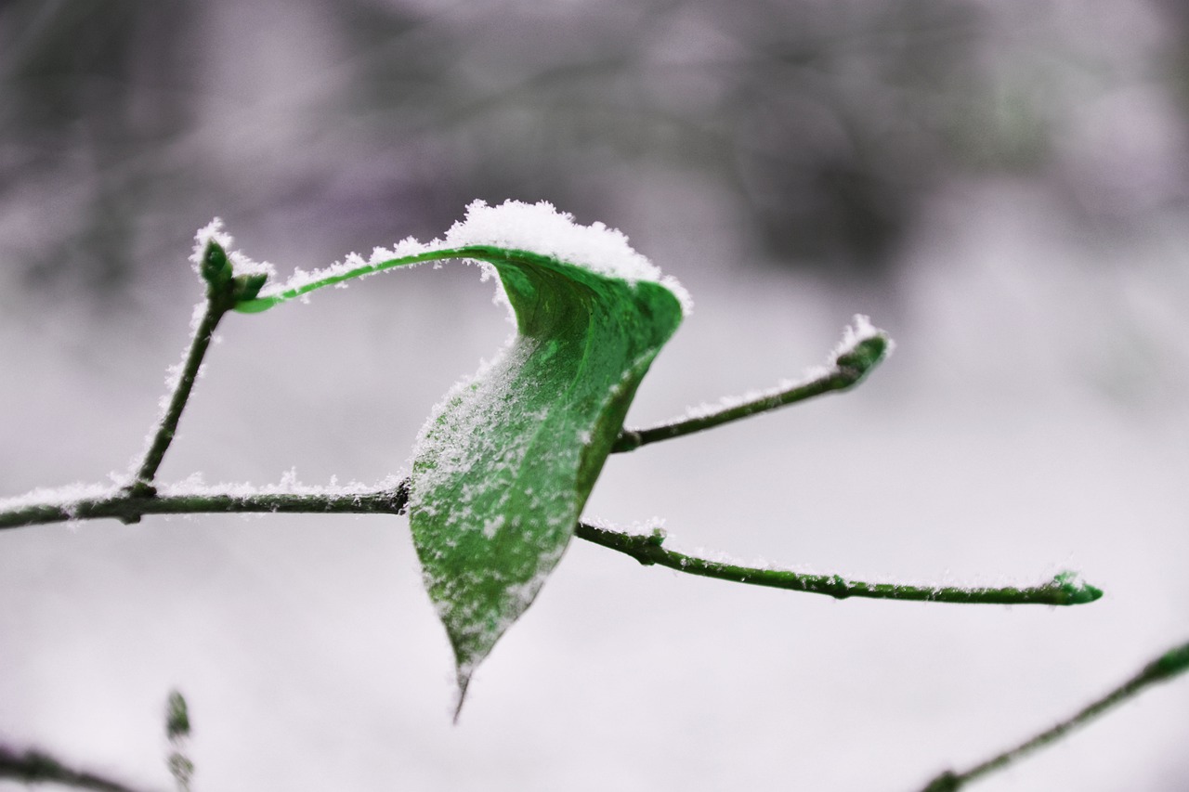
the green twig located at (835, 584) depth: 3.8 inches
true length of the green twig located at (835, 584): 2.0 inches
